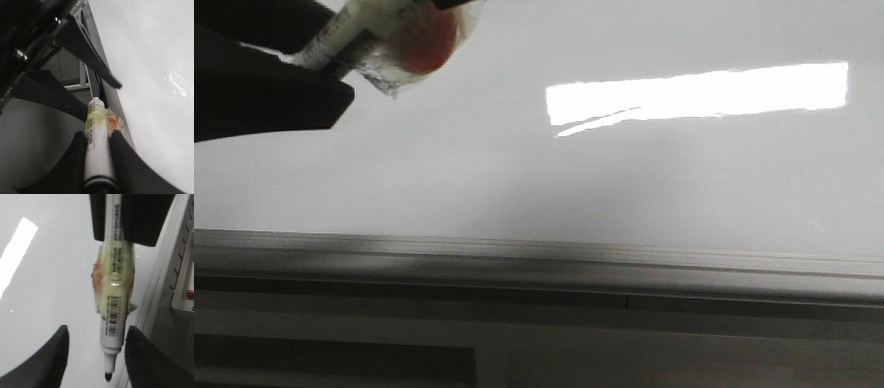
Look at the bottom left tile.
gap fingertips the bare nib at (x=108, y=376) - 2.9 cm
